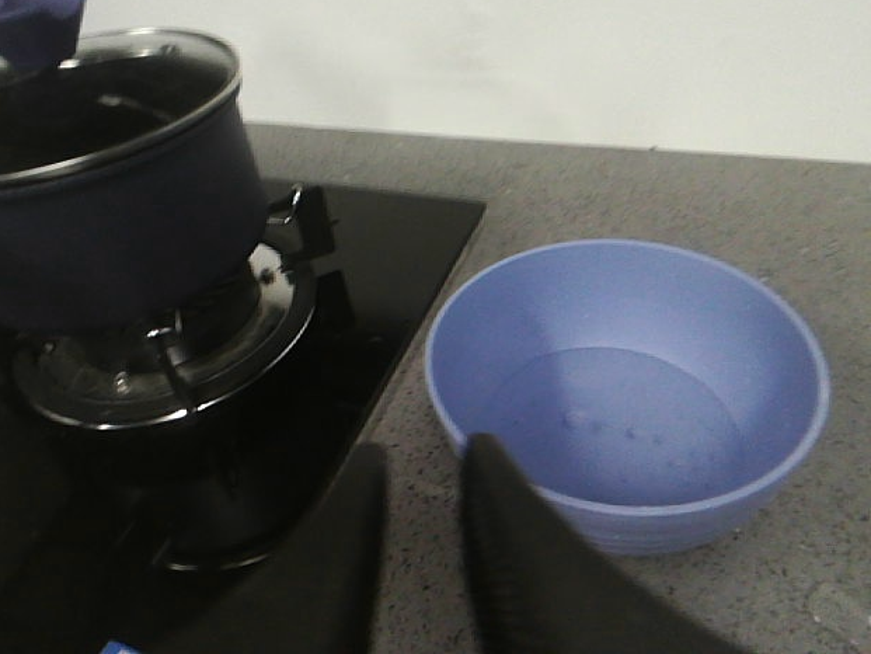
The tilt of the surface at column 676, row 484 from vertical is 82°.
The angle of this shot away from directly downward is 48°.
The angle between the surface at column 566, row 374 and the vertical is 70°.
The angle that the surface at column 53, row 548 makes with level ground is 1°.
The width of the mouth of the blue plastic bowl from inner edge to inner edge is 141 millimeters.
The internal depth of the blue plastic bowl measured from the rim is 63 millimeters.
